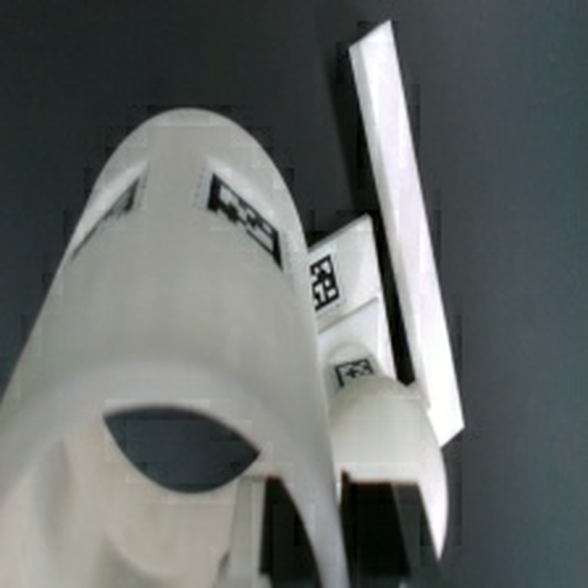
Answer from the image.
Tell me how far it is between the surface at [51, 35] and the surface at [429, 284].
26.3 cm

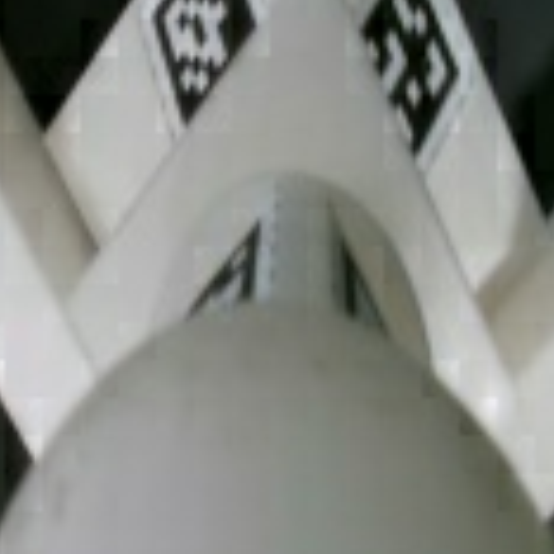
Tell me how far it is between the surface at [210, 49] and the surface at [390, 44].
3.8 cm

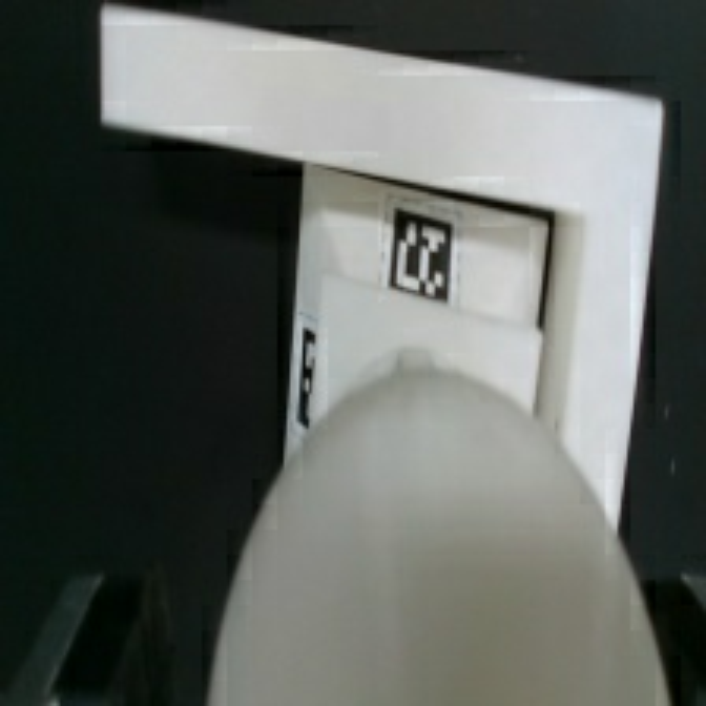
Tell me how far it is between the surface at [625, 278] and the surface at [64, 219].
19.8 cm

